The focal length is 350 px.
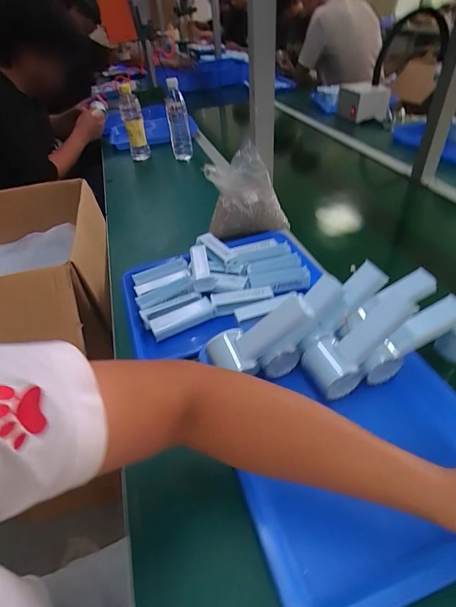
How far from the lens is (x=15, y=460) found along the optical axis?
182 millimetres

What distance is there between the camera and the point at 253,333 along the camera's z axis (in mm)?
429

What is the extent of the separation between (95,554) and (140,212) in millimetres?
1075

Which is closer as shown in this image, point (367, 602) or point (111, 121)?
point (367, 602)

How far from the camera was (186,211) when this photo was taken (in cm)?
140.7

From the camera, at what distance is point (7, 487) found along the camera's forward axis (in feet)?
0.607

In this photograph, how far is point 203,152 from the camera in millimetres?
1431

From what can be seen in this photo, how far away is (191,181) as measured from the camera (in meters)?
1.276

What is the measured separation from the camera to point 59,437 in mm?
203

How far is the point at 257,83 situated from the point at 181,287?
39.5cm

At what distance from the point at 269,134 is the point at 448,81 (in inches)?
16.06

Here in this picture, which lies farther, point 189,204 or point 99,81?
point 99,81

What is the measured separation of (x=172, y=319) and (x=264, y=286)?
163mm

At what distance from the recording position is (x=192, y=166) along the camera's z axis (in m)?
1.213

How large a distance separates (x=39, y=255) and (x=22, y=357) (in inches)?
27.93

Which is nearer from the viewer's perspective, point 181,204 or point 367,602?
point 367,602

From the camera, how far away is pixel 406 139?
4.224ft

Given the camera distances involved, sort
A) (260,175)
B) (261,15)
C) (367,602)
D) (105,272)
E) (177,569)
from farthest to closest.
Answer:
(105,272) > (260,175) > (261,15) > (177,569) > (367,602)

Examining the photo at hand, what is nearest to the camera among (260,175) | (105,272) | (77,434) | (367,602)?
(77,434)

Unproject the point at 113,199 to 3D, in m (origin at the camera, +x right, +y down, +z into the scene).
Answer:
(-0.406, -0.371, 1.239)

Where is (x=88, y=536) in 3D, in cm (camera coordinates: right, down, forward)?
(-20.2, 33.9, 50.7)

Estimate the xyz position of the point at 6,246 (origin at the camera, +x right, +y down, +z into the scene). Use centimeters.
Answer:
(-53.7, -13.8, 84.4)

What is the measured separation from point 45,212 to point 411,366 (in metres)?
0.835
